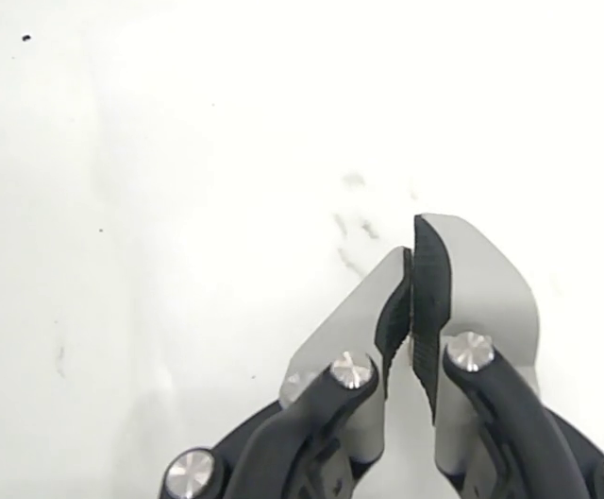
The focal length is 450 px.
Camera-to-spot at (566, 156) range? 15.4 centimetres from the camera.
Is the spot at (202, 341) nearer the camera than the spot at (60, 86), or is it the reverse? I'd say the spot at (202, 341).
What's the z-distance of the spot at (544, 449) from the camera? Somewhere near 6.3 centimetres.
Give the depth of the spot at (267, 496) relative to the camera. Around 6.6 centimetres.
